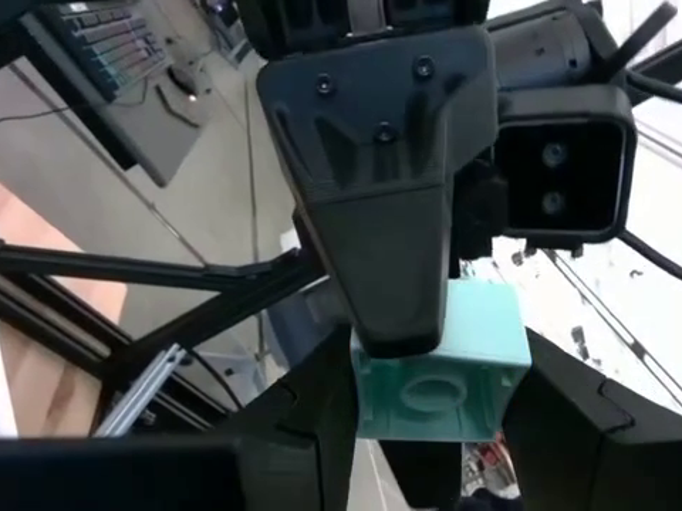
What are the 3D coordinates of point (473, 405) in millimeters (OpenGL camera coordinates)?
(27, -30, -90)

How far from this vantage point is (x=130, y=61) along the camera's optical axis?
982mm

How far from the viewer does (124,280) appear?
0.519m

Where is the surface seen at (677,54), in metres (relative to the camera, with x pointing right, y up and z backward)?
(0.373, 0.224, -0.475)

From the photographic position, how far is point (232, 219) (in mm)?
3898

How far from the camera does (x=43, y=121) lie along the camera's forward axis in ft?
7.563

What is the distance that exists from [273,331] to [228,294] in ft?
6.118

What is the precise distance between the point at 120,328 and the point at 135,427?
5.42 inches

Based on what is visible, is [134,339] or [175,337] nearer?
[175,337]

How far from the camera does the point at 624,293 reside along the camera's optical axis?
364.5 centimetres

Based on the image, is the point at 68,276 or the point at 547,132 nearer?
the point at 547,132

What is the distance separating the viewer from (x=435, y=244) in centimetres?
8.4

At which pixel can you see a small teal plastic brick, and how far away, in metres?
[436, 378], 0.085 metres

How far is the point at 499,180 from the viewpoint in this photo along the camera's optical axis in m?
0.160

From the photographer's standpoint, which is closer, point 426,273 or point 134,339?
point 426,273

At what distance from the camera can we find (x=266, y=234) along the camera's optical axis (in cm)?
440.1

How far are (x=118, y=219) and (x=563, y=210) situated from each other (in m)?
2.571

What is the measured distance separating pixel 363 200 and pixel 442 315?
2.9 cm
